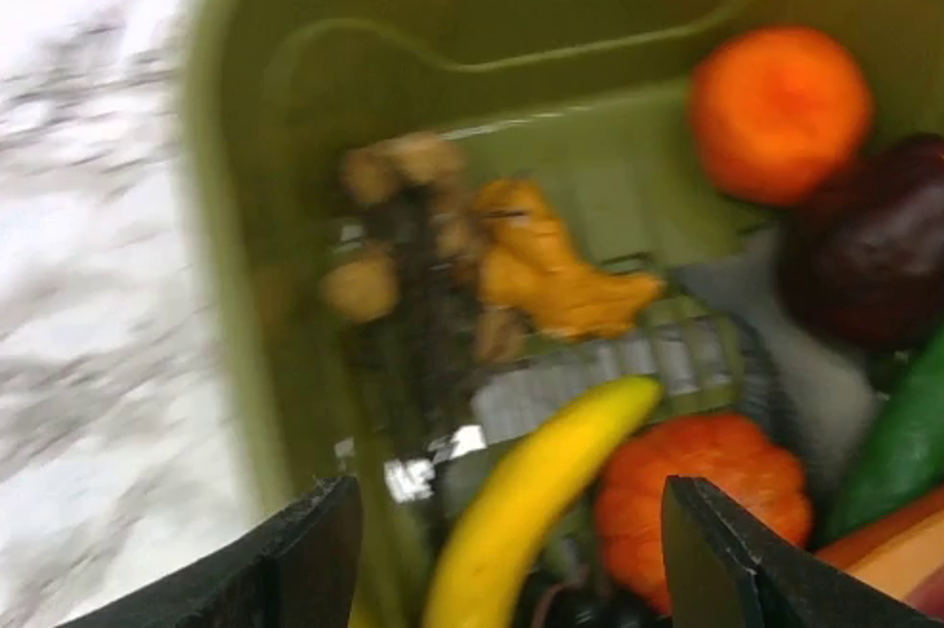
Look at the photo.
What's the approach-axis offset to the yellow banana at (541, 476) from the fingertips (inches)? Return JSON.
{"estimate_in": 3.6}
